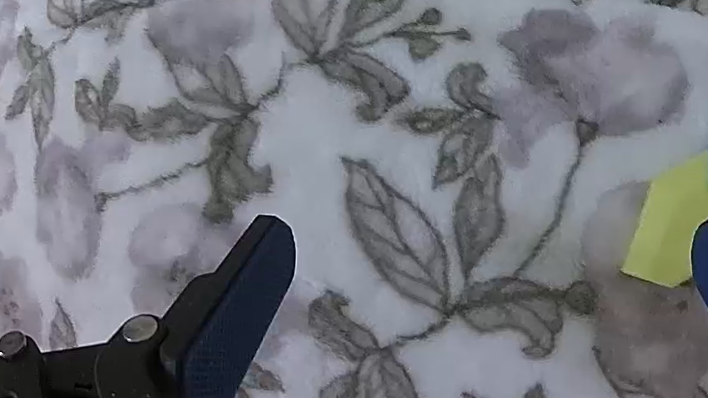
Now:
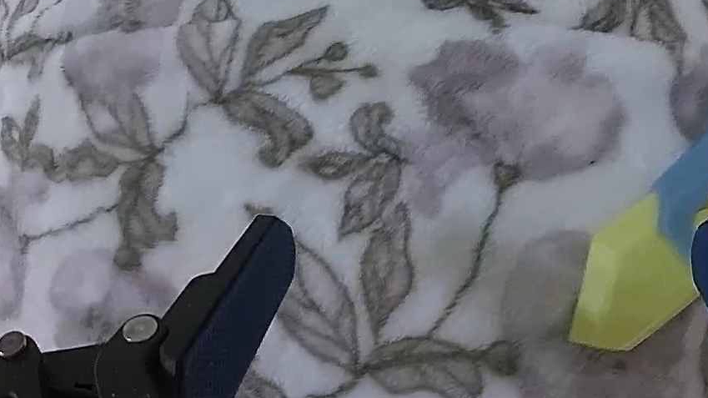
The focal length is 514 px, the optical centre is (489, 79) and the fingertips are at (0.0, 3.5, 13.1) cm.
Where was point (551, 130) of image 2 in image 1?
[624, 92]
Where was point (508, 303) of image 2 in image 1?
[587, 246]
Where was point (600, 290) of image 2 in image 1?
[660, 238]
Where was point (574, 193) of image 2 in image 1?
[644, 148]
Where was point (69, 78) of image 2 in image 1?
[153, 40]
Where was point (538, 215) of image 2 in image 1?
[614, 167]
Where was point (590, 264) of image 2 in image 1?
[649, 214]
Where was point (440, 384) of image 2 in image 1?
[524, 322]
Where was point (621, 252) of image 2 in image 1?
[679, 201]
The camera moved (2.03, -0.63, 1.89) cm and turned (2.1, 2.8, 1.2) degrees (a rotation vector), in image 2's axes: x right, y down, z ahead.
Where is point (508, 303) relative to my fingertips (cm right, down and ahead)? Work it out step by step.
Match in image 1: (587, 246)
Lens distortion: noticeable, but triangulation still works here
Corrected for the turn = (587, 246) rotated by (-2.1, -2.8, -1.2) degrees = (566, 264)
Shift in x = 566 - 508 = 58 px
Pixels from centre = 566 - 489 = 77 px
Depth = (focal length × move right - pixels from centre × move ahead) / shift = (514 × 2.03 - 77 × 1.89) / 58 = (1043.42 - 145.53) / 58 = 897.89 / 58 = 15.5 cm
Right of the camera ≈ 0.6 cm
Down from the camera ≈ 7.2 cm
Offset = (right, down, depth) - fingertips = (0.6, 7.2, 15.5) - (0.0, 3.5, 13.1) = (0.6, 3.7, 2.4) cm
Between the fingers? no
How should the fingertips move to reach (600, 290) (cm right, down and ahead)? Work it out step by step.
Match in image 1: (660, 238)
Lens distortion: too large to triangulate
Depth by eye ≈ 13.8 cm
Right of the camera ≈ 3.2 cm
Down from the camera ≈ 6.1 cm
Offset = (right, down, depth) - fingertips = (3.2, 6.1, 13.8) - (0.0, 3.5, 13.1) = (3.2, 2.6, 0.7) cm
Between the fingers? no
